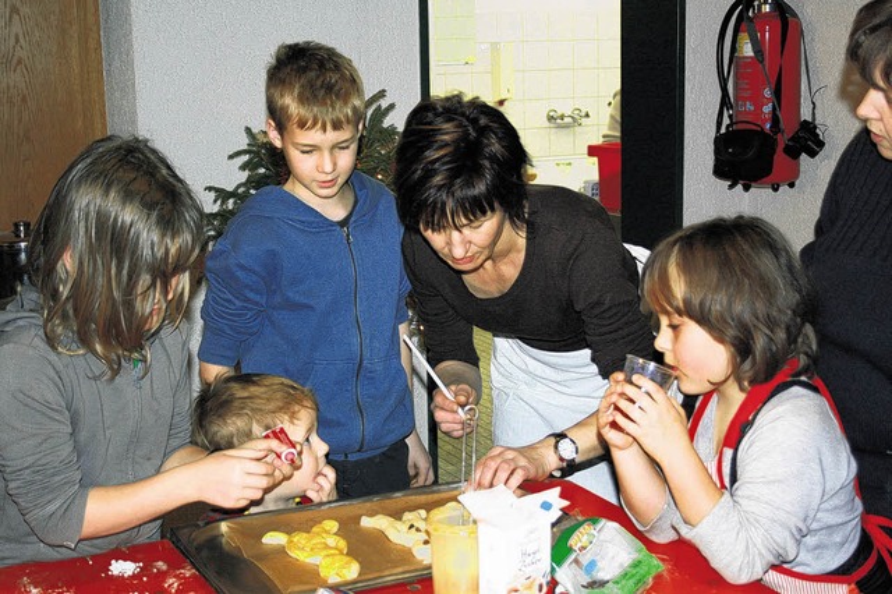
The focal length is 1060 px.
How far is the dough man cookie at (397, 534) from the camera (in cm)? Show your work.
Opposite edges: (360, 525), (426, 525)
True size ≈ 11.7 cm
Size in pixels = 426 − 360 = 66 px
Distance = focal length × true size ÷ size in pixels = 1060 × 11.7 ÷ 66 = 187.9 cm
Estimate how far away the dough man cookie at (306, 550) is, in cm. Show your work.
Opposite edges: (274, 531), (353, 580)
True size ≈ 15.8 cm
Size in pixels = √((353 − 274)² + (580 − 531)²) = 93 px
Distance = focal length × true size ÷ size in pixels = 1060 × 15.8 ÷ 93 = 180.1 cm
